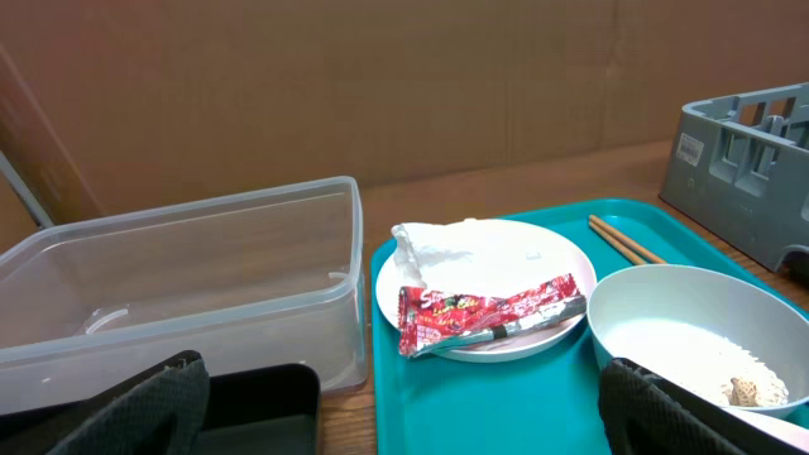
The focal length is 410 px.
<question>To bring the red wrapper at pixel (443,316) to the white bowl at pixel (650,295), is the motion to the right or to the left in the image?</question>
<answer>Right</answer>
<question>Seen in this image, does the gripper lie right or left of the plate at pixel (558,257)?</question>
<answer>Left</answer>
